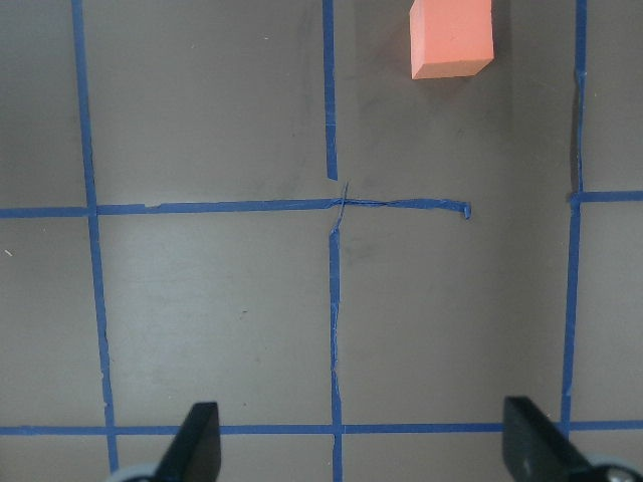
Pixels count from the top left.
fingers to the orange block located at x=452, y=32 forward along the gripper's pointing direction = 24.4 cm.
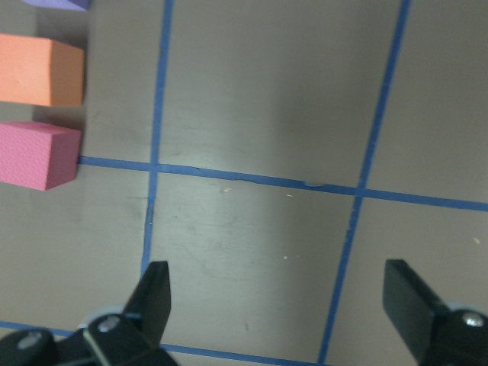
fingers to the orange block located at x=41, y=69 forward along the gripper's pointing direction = 19.7 cm.
